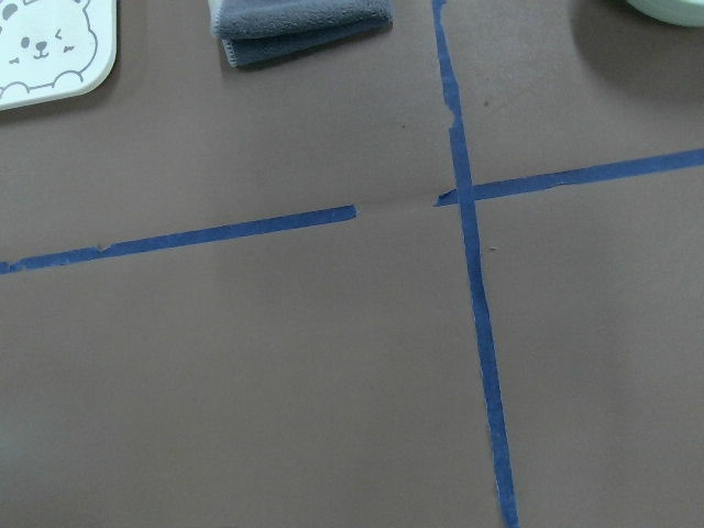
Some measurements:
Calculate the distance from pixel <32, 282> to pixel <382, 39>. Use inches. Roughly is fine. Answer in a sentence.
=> Measured in 3D, the distance from pixel <32, 282> to pixel <382, 39> is 12 in.
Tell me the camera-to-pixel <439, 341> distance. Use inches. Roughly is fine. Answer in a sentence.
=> Looking through the camera, pixel <439, 341> is about 13 in away.
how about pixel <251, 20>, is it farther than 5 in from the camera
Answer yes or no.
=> yes
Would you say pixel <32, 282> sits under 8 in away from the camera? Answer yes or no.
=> no
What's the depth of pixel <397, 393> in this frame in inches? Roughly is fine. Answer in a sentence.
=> Pixel <397, 393> lies at roughly 13 in from the camera.
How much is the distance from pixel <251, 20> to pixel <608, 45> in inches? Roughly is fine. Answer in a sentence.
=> The distance separating pixel <251, 20> and pixel <608, 45> is roughly 9 in.
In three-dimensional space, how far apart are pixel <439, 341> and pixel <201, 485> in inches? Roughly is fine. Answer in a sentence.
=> The real-world distance between pixel <439, 341> and pixel <201, 485> is approximately 7 in.
